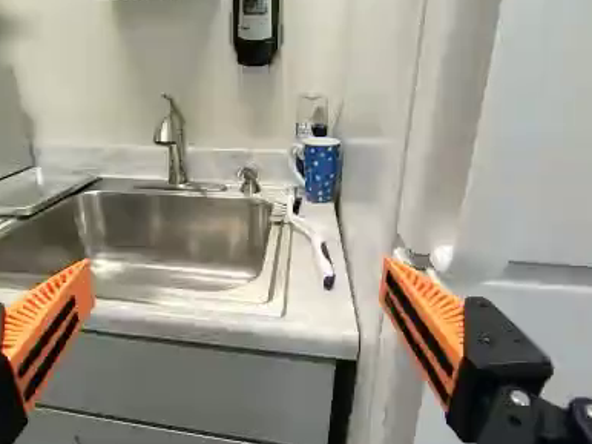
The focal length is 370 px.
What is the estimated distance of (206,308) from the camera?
50.7cm

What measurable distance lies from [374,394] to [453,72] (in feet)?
0.969

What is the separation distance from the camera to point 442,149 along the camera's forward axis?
0.249 m

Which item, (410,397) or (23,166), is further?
(23,166)

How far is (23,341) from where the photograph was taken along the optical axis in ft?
0.378

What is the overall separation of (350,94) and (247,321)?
19.30 inches

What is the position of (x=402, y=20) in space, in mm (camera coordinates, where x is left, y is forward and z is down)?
(-94, 331, -178)

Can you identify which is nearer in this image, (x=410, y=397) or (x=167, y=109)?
(x=410, y=397)

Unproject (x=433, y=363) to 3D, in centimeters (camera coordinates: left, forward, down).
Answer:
(-4.9, 14.9, 5.1)

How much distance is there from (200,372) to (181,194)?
0.514m

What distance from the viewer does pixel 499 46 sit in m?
0.197

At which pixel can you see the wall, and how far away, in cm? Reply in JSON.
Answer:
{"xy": [98, 79], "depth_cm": 94.8}

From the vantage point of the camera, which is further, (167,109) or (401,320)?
(167,109)

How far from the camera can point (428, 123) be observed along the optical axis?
0.832ft

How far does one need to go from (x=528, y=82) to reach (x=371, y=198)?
242 millimetres

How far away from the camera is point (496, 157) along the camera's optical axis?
0.221m

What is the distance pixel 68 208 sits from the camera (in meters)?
0.850

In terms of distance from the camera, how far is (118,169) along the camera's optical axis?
1.020m
